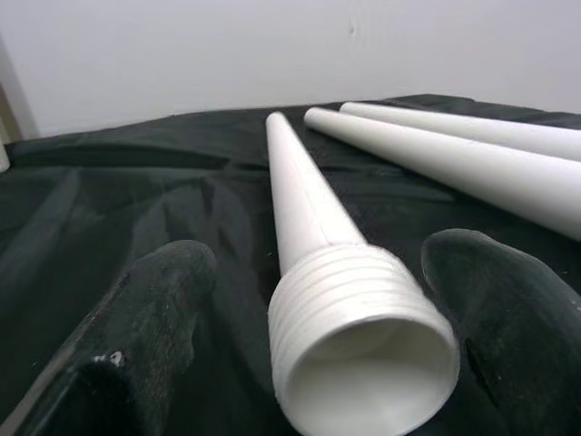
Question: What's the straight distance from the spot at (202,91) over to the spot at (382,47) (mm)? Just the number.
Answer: 310

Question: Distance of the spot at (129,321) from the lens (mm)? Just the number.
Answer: 61

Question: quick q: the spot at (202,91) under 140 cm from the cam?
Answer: yes

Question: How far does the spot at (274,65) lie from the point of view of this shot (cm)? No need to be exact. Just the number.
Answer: 58

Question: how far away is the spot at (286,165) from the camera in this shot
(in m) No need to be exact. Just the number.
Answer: 0.19

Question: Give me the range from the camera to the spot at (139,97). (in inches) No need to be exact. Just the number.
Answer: 22

